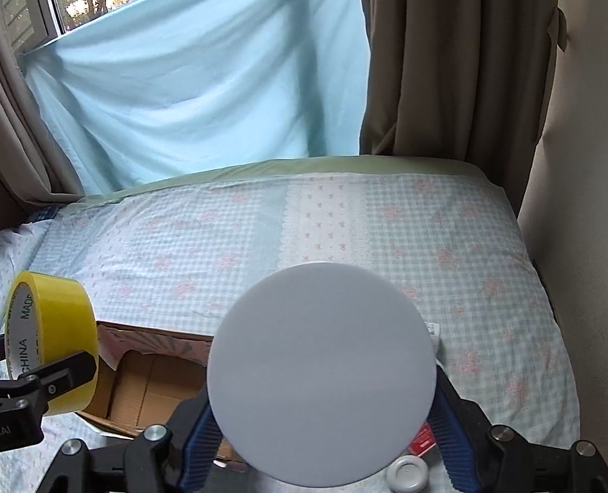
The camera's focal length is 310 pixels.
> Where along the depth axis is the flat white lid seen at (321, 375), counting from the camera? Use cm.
7.7 cm
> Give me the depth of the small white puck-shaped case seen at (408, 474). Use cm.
29.6 cm
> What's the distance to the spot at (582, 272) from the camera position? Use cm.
49.1 cm
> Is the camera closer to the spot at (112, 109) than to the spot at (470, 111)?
no
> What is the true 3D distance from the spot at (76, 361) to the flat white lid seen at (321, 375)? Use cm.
14.8 cm
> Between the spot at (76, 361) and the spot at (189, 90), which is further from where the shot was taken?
the spot at (189, 90)
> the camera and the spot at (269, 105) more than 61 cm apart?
yes
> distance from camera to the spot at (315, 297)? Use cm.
8.5 cm
